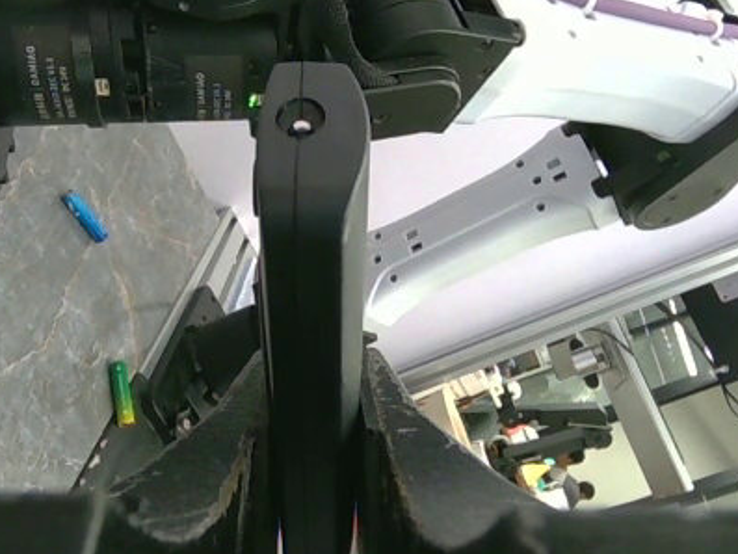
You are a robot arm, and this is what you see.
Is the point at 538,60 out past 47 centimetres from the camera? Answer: no
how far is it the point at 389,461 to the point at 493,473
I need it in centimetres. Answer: roughly 1.2 centimetres
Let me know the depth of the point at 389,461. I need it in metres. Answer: roughly 0.089 metres
